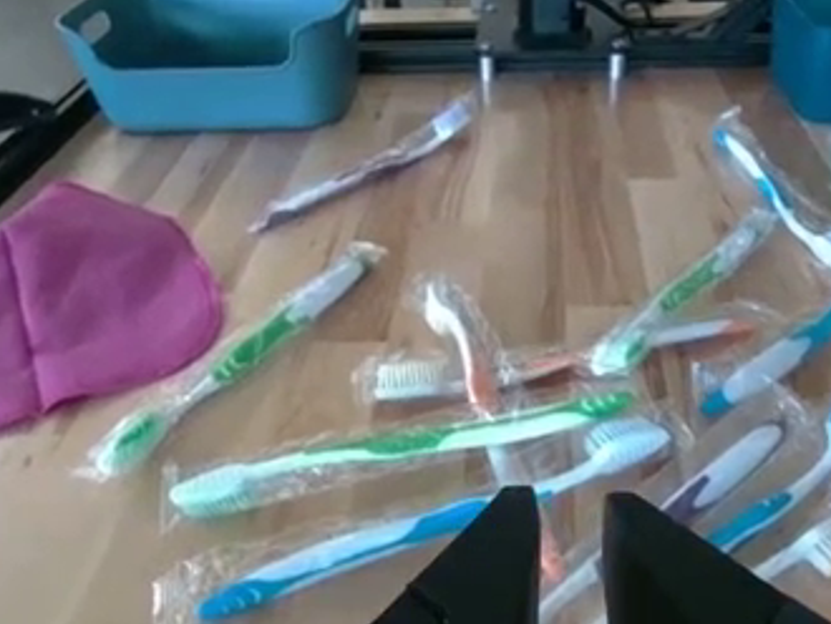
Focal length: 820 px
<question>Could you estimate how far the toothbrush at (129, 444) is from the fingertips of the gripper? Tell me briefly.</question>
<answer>The toothbrush at (129, 444) lies roughly 11.3 in from the fingertips.</answer>
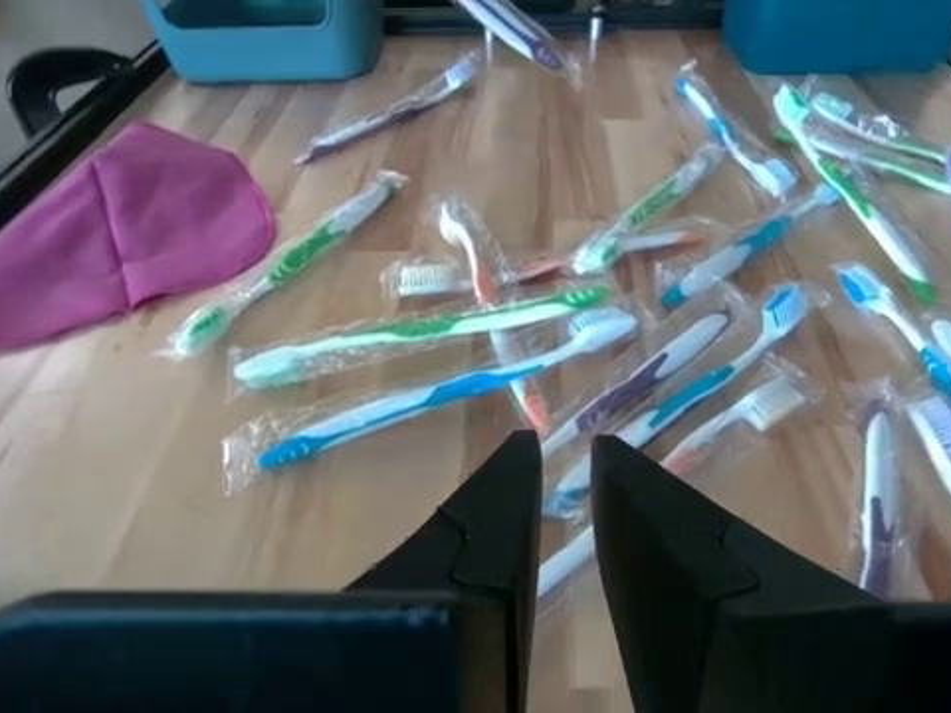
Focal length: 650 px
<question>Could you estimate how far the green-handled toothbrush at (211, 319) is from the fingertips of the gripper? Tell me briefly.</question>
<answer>The green-handled toothbrush at (211, 319) lies roughly 11.4 in from the fingertips.</answer>
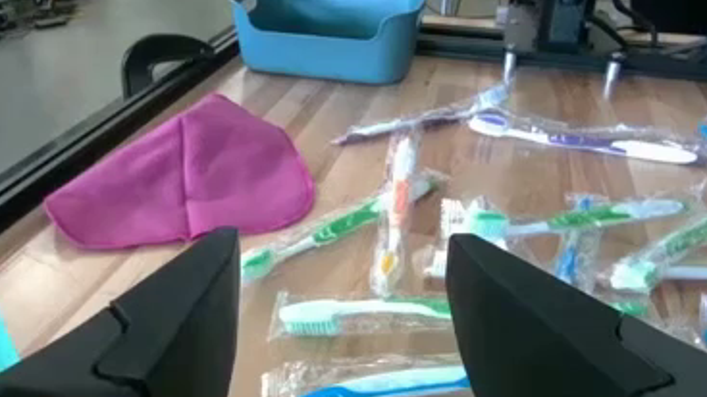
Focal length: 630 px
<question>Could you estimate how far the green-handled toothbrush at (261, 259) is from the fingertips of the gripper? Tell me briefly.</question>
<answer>The green-handled toothbrush at (261, 259) lies roughly 10.9 in from the fingertips.</answer>
